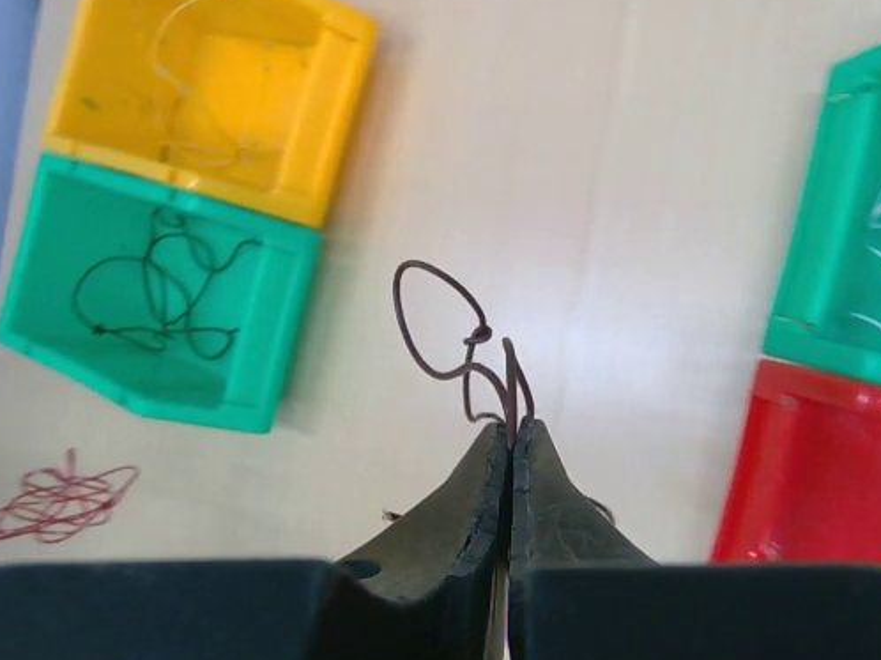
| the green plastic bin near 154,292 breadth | 12 centimetres. |
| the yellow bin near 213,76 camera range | 46 centimetres. |
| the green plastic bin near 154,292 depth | 47 centimetres. |
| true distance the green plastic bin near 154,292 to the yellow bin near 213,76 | 15 centimetres. |
